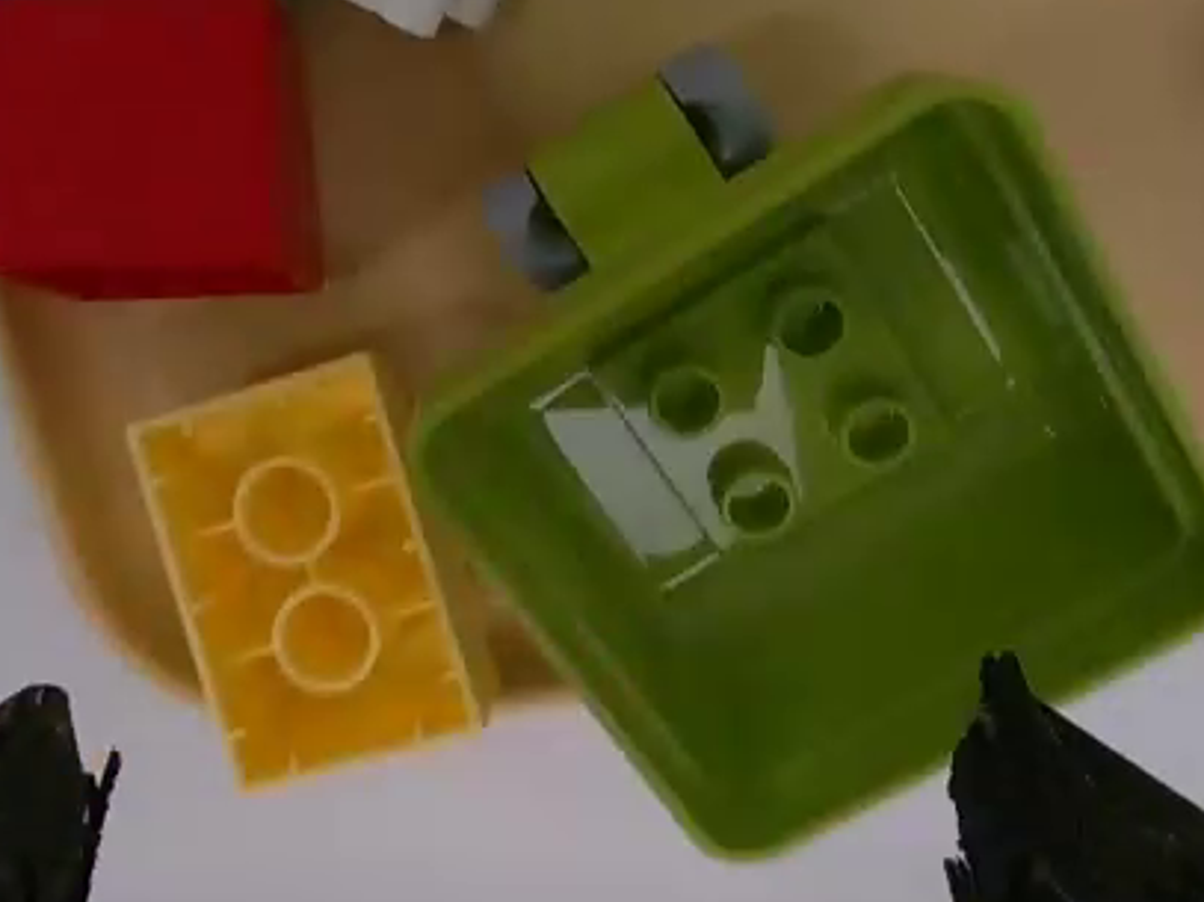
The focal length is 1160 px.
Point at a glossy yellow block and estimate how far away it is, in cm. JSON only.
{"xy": [335, 658], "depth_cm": 13.8}
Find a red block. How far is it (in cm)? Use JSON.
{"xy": [137, 161], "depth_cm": 12.0}
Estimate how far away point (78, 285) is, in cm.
13.5
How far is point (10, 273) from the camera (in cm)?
12.2
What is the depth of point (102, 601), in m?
0.154
